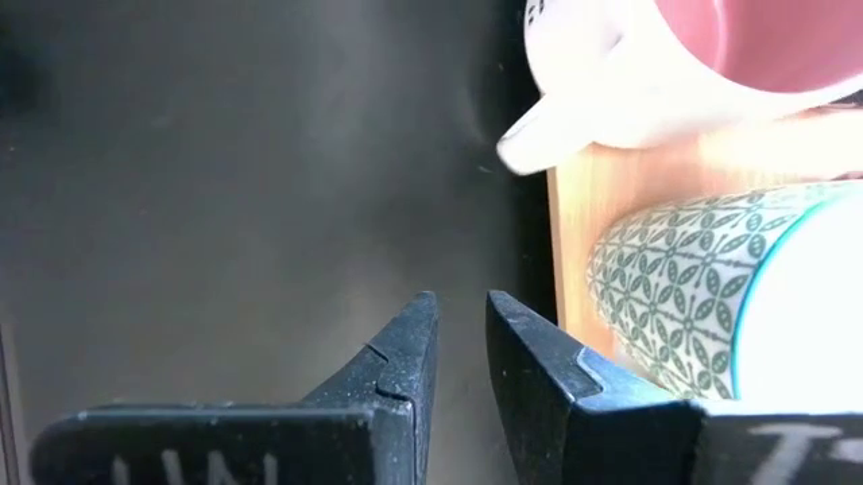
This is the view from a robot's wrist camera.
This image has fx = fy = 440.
> Should you shift left or right to be lined up with the green-patterned mug at (x=674, y=291)?
To line up with the green-patterned mug at (x=674, y=291), the gripper must shift right.
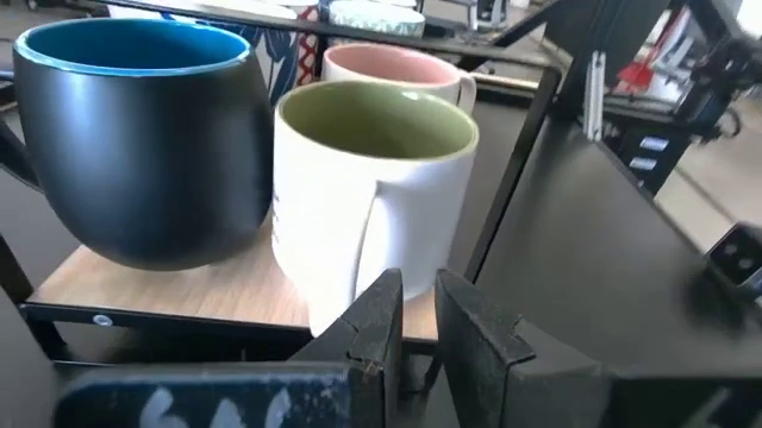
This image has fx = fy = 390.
> Should you shift left or right to be lined up with the olive-lined mug at (x=375, y=192)?
To line up with the olive-lined mug at (x=375, y=192), the gripper must shift left.
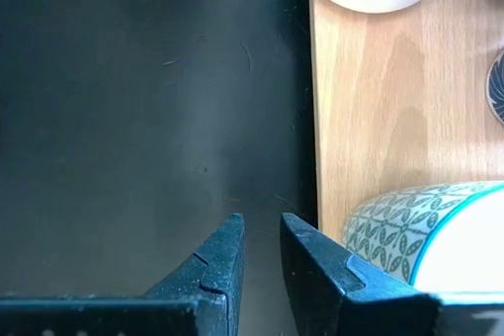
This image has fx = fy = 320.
> Should you shift left or right to be lined up with the wooden board at (x=388, y=109)?
To line up with the wooden board at (x=388, y=109), the gripper must shift right.
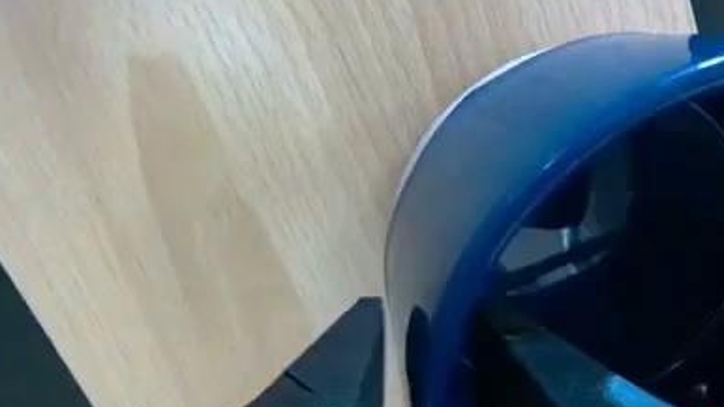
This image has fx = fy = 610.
> Should you shift left or right to be lined up with the dark blue glazed ceramic mug at (x=668, y=267)?
To line up with the dark blue glazed ceramic mug at (x=668, y=267), the gripper must shift right.
